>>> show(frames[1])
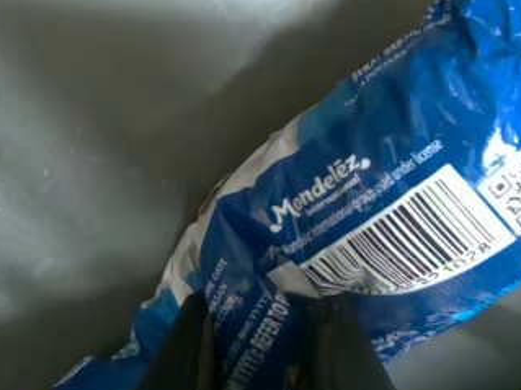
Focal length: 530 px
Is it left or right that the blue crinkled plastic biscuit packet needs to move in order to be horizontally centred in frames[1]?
left
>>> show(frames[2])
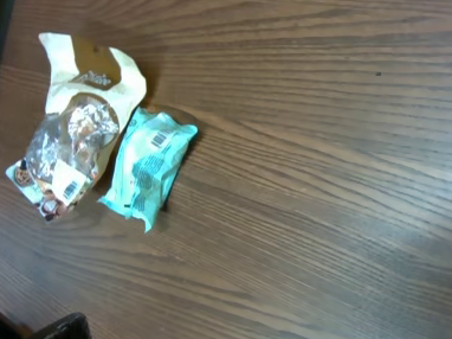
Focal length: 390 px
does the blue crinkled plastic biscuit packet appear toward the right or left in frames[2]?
left
